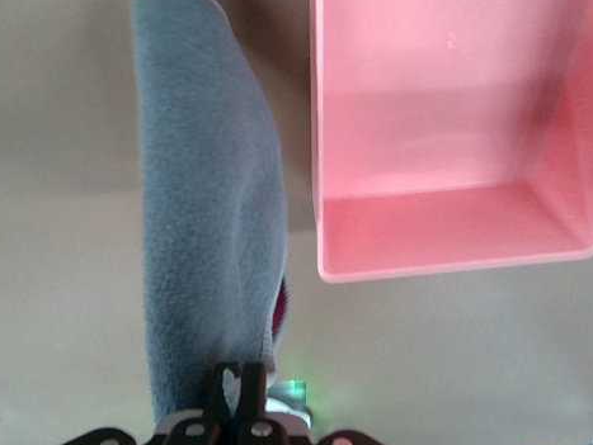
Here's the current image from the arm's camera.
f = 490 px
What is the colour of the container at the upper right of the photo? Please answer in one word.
Pink
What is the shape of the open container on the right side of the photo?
The container is rectangular with rounded corners.
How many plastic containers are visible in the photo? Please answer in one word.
One
Depth estimate for the spot at pixel column 227, row 299, please. (Unit: centimetres) Answer in a sentence.
Relative to the camera, the spot at pixel column 227, row 299 sits at a depth of 17.1 cm.
From where the camera stands, is the cloth at column 208, row 237 or the bin at column 464, row 225 closer? Answer in a sentence.
Out of the cloth at column 208, row 237 and the bin at column 464, row 225, closest to the camera is the cloth.
Let me check the distance from the bin at column 464, row 225 to the cloth at column 208, row 237. (Unit: centimetres) Answer in a sentence.
Going straight from the bin at column 464, row 225 to the cloth at column 208, row 237 covers 33.3 cm.
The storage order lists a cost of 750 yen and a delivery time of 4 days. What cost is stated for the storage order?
750 yen
